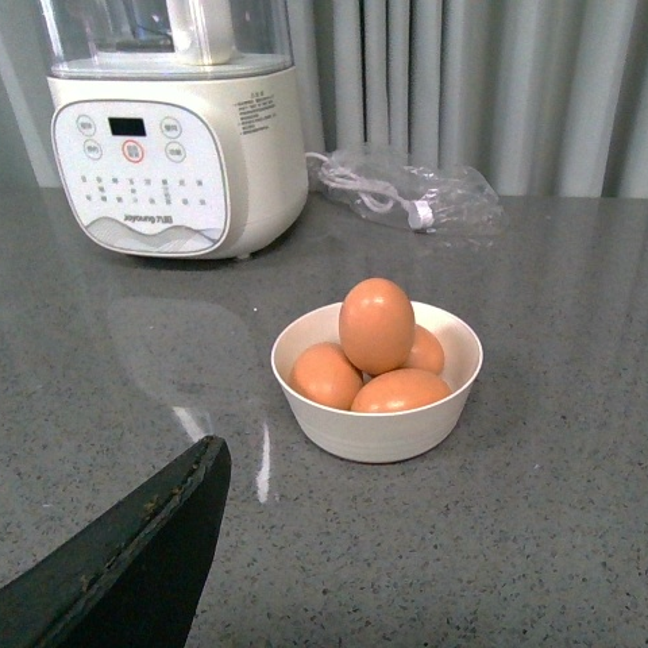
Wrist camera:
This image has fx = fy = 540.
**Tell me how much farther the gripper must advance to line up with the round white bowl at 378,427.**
about 0.129 m

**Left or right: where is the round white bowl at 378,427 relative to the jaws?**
left

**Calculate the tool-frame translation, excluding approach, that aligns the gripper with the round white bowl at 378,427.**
left: 0.016 m, down: 0.103 m

